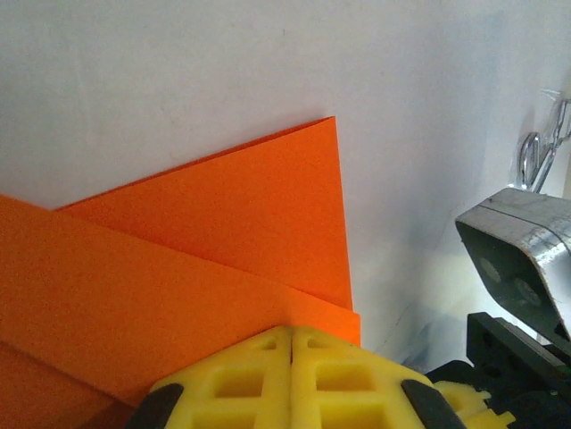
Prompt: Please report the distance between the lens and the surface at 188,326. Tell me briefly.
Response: About 7.2cm.

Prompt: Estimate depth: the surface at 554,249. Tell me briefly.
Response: Depth: 9.3cm.

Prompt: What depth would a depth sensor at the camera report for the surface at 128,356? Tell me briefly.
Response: Depth: 6.3cm.

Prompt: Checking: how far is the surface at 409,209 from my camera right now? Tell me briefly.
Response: 13.8cm from the camera.

